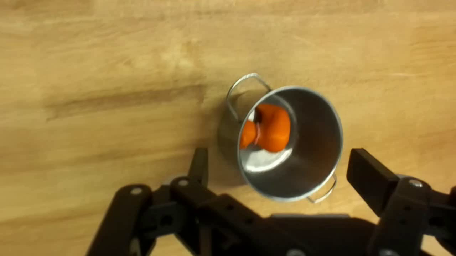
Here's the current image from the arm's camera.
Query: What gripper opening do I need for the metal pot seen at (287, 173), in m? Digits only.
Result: 0.12
